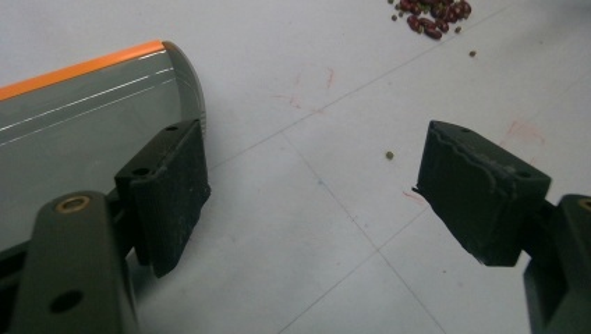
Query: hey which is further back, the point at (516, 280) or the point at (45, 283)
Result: point at (516, 280)
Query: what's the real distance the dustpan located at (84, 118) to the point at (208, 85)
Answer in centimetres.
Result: 7.7
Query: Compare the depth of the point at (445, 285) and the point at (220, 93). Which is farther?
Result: point at (220, 93)
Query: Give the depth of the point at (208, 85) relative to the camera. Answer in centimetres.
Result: 20.4
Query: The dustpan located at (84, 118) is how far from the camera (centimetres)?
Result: 18.1
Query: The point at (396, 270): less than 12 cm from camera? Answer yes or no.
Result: No
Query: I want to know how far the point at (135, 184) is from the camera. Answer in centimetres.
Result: 7.1
